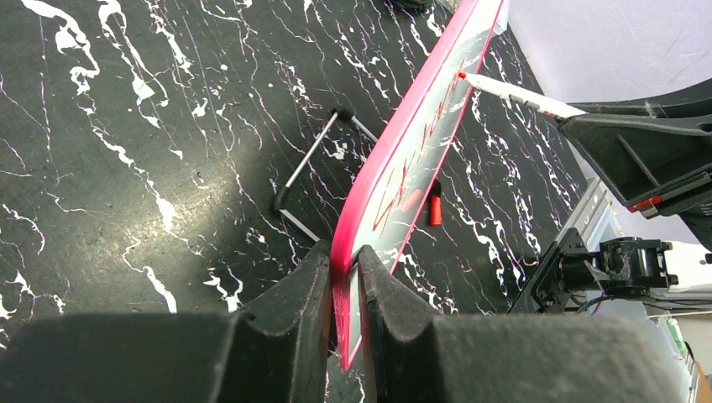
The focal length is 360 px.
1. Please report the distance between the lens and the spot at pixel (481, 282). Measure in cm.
50 centimeters.
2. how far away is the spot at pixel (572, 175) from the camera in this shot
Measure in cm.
72 centimeters.
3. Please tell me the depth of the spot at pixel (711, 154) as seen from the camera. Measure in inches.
9 inches.
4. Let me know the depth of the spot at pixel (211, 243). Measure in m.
0.31 meters.
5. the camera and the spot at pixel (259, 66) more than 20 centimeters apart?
Yes.
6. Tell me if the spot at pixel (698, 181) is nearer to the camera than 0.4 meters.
Yes.
